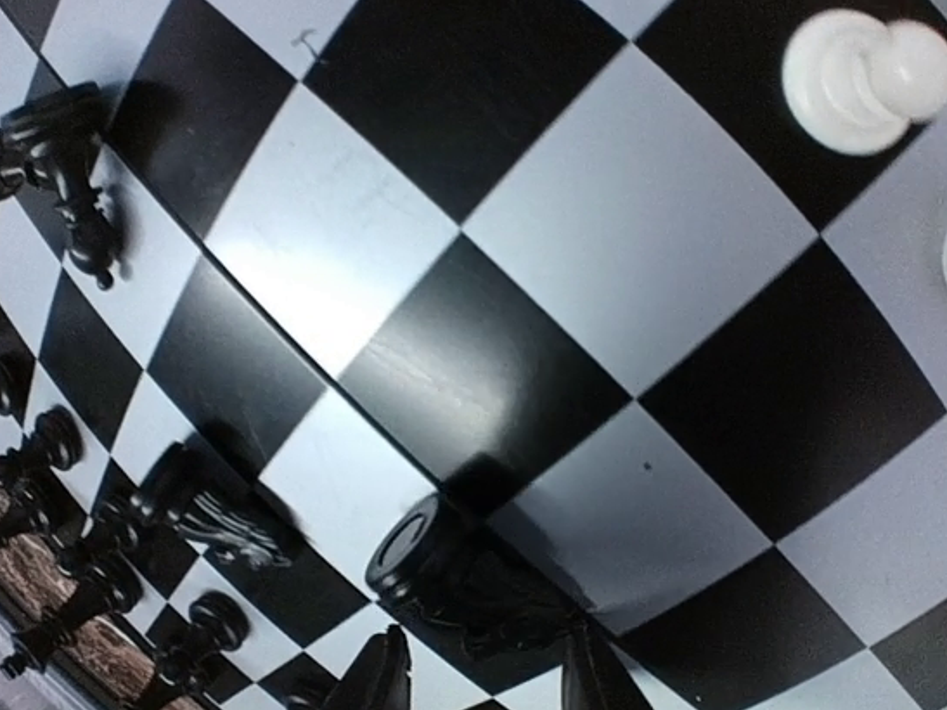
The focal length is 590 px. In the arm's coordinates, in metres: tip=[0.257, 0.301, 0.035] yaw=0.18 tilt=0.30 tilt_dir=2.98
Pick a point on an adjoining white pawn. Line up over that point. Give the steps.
Adjoining white pawn: pixel (890, 78)
Spot straight below the gripper: (495, 635)
Offset right in the image ≈ 0.040 m
Offset up in the image ≈ 0.089 m
Image right, in the arm's axes = (cos(yaw), sin(yaw)) = (cos(0.18), sin(0.18)) = (0.984, 0.179)
Image up, in the arm's axes = (-sin(yaw), cos(yaw)) = (-0.179, 0.984)
Move = offset right × image right + offset up × image up = 0.040 × (0.984, 0.179) + 0.089 × (-0.179, 0.984) = (0.023, 0.095) m
New position = tip + move = (0.257, 0.301) + (0.023, 0.095) = (0.280, 0.396) m
Distance to move = √(0.023² + 0.095²) = 0.098 m
Already lined up (within 0.02 m)? 0.098 ≥ 0.02, so no
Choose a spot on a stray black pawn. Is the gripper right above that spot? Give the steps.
Stray black pawn: pixel (56, 444)
Spot straight below the gripper: (495, 635)
Offset right in the image ≈ -0.108 m
Offset up in the image ≈ 0.023 m
Image right, in the arm's axes = (cos(yaw), sin(yaw)) = (cos(0.18), sin(0.18)) = (0.984, 0.179)
Image up, in the arm's axes = (-sin(yaw), cos(yaw)) = (-0.179, 0.984)
Move = offset right × image right + offset up × image up = -0.108 × (0.984, 0.179) + 0.023 × (-0.179, 0.984) = (-0.110, 0.003) m
New position = tip + move = (0.257, 0.301) + (-0.110, 0.003) = (0.147, 0.304) m
Distance to move = √((-0.110)² + 0.003²) = 0.110 m
Lined up (within 0.02 m)? 0.110 ≥ 0.02, so no
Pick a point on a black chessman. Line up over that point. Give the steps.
Black chessman: pixel (217, 629)
Spot straight below the gripper: (495, 635)
Offset right in the image ≈ -0.065 m
Offset up in the image ≈ -0.019 m
Image right, in the arm's axes = (cos(yaw), sin(yaw)) = (cos(0.18), sin(0.18)) = (0.984, 0.179)
Image up, in the arm's axes = (-sin(yaw), cos(yaw)) = (-0.179, 0.984)
Move = offset right × image right + offset up × image up = -0.065 × (0.984, 0.179) + (-0.019) × (-0.179, 0.984) = (-0.061, -0.030) m
New position = tip + move = (0.257, 0.301) + (-0.061, -0.030) = (0.196, 0.271) m
Distance to move = √((-0.061)² + (-0.030)²) = 0.068 m
Already lined up (within 0.02 m)? 0.068 ≥ 0.02, so no
